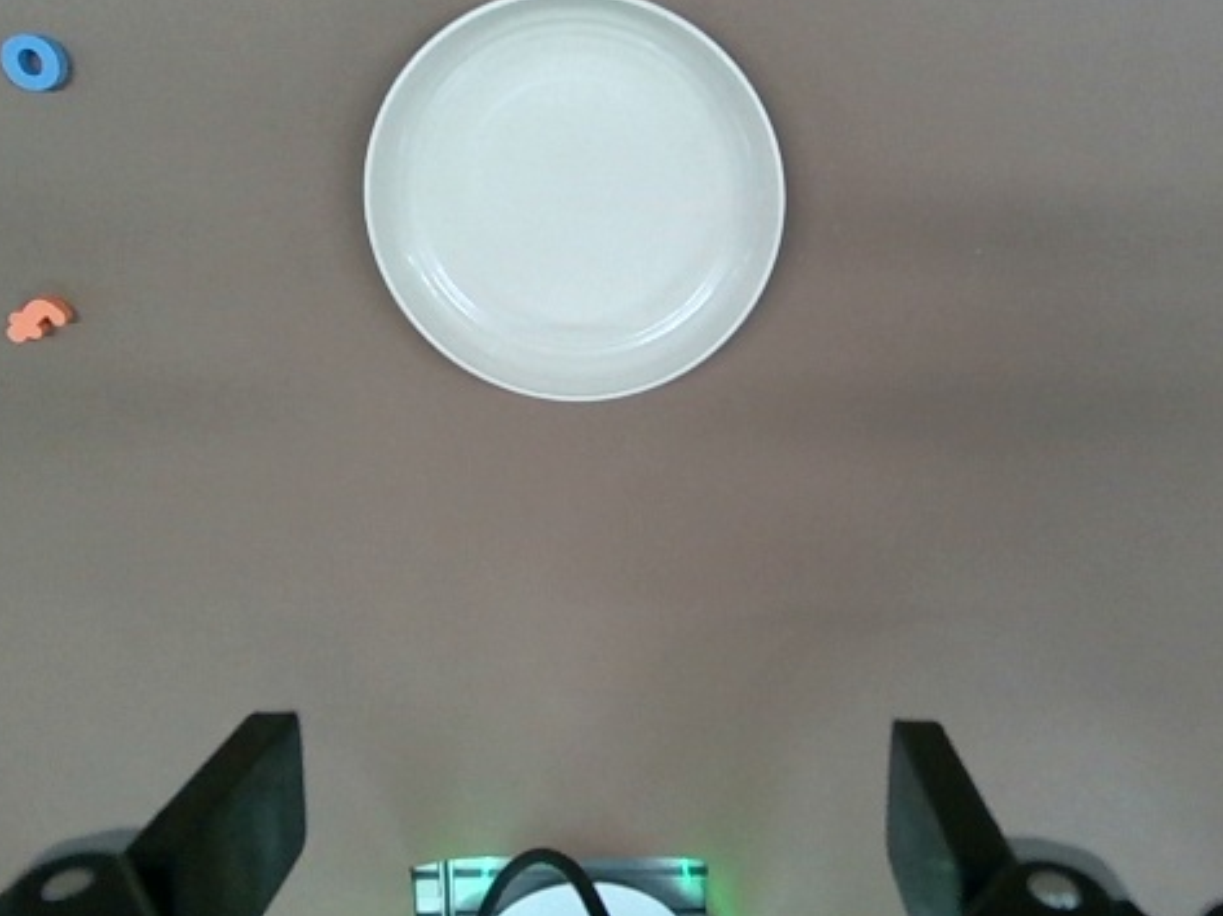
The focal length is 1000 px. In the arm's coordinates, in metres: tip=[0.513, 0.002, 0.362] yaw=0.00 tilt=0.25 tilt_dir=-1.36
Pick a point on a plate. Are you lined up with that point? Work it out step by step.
Plate: at (575, 179)
Going straight down, the gripper lands at: (601, 241)
Gap right in the image ≈ -0.012 m
Gap up in the image ≈ 0.031 m
Image right, in the arm's axes = (cos(yaw), sin(yaw)) = (cos(0.00), sin(0.00)) = (1.000, 0.000)
Image up, in the arm's axes = (-sin(yaw), cos(yaw)) = (0.000, 1.000)
Move = gap right × image right + gap up × image up = -0.012 × (1.000, 0.000) + 0.031 × (0.000, 1.000) = (-0.012, 0.031) m
Target = tip + move = (0.513, 0.002) + (-0.012, 0.031) = (0.501, 0.033) m
Distance to move = √((-0.012)² + 0.031²) = 0.033 m
Lined up (within 0.02 m)? 0.033 ≥ 0.02, so no
